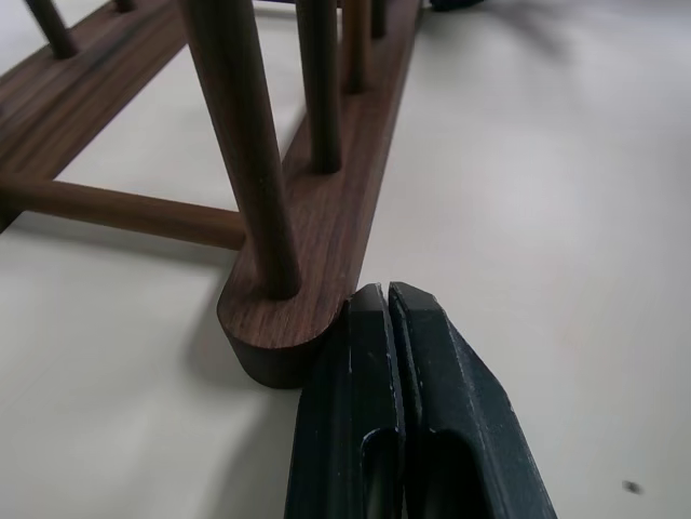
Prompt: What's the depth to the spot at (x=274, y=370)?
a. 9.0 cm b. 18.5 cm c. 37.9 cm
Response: a. 9.0 cm

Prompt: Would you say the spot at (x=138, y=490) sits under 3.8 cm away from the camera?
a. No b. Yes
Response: a. No

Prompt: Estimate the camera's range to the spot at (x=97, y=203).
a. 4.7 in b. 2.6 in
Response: a. 4.7 in

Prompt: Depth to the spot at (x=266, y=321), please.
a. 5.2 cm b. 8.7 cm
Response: b. 8.7 cm

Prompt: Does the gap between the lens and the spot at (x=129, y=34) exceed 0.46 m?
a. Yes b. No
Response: b. No

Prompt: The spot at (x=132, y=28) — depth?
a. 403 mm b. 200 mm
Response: b. 200 mm

